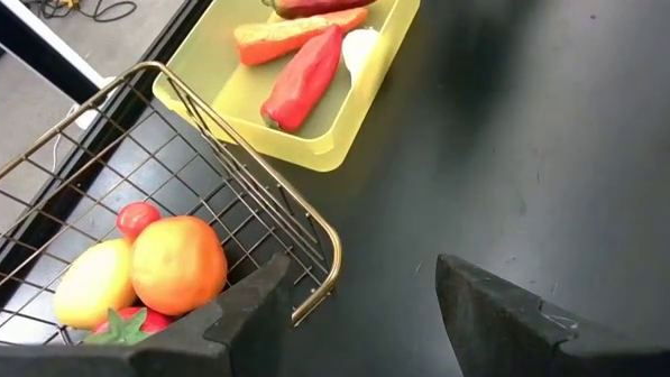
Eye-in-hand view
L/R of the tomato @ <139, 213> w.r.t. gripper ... left
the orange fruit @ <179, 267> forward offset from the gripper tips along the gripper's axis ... 0.13m
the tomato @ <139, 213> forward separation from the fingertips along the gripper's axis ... 0.18m
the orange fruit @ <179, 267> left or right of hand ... left
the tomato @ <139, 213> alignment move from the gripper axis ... left: 0.17m and down: 0.05m
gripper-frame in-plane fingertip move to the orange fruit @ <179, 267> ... left: 0.12m and down: 0.07m
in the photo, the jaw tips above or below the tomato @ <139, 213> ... below
